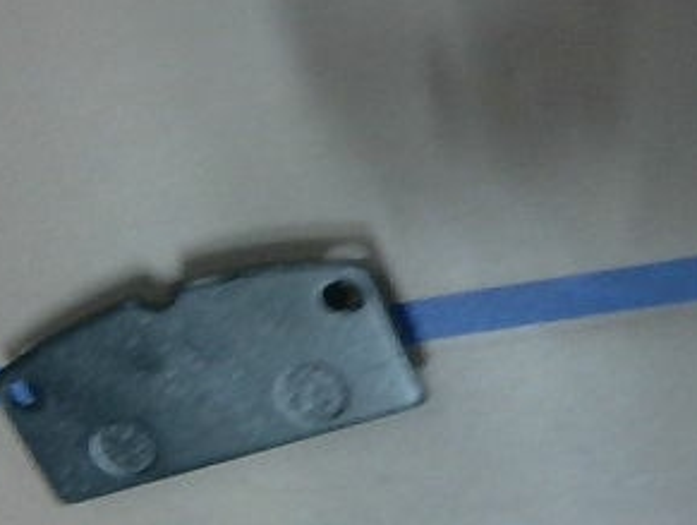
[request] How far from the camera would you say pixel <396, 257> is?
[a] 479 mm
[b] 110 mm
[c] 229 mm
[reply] [c] 229 mm
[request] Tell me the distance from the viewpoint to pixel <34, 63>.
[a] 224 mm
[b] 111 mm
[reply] [a] 224 mm
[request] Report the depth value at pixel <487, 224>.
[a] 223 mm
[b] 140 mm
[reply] [a] 223 mm
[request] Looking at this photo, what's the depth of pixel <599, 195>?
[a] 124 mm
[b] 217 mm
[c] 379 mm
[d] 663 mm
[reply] [b] 217 mm
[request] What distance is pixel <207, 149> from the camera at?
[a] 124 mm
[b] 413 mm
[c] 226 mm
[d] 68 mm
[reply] [c] 226 mm
